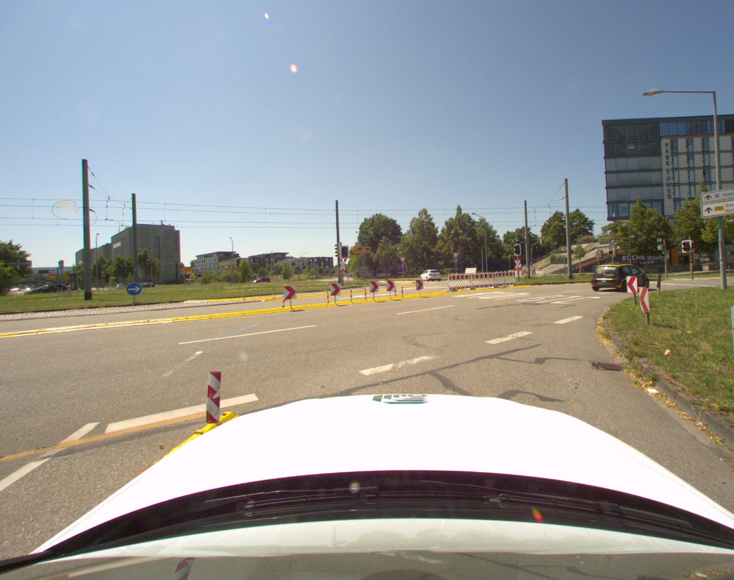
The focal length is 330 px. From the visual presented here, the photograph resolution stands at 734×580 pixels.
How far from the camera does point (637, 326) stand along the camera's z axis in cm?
631

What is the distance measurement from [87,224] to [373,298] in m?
19.3

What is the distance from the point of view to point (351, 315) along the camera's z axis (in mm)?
10920

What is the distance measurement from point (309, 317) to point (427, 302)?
565 cm

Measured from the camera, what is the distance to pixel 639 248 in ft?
154

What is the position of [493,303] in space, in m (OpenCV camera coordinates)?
(5.08, 0.52, 13.00)

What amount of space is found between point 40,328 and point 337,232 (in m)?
25.8

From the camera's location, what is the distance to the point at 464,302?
13.7 m

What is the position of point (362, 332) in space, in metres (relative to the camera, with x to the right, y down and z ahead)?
(-0.06, 0.97, 7.98)

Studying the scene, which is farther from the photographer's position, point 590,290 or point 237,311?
point 590,290

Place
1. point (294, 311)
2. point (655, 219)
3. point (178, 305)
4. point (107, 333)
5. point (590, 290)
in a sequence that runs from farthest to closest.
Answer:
point (655, 219)
point (590, 290)
point (178, 305)
point (294, 311)
point (107, 333)

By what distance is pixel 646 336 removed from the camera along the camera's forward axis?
17.6 feet

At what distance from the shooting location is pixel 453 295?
56.5ft

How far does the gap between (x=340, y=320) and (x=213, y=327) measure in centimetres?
339

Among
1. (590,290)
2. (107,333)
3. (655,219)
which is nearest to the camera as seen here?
(107,333)

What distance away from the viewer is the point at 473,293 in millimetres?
17565

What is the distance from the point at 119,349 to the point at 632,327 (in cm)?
1033

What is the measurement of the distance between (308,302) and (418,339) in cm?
960

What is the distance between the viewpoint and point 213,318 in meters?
11.3

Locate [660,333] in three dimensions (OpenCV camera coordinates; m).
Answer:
(5.24, 0.78, 5.57)

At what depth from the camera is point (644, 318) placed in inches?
266

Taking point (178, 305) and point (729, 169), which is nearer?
point (178, 305)

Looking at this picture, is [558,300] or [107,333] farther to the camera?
[558,300]
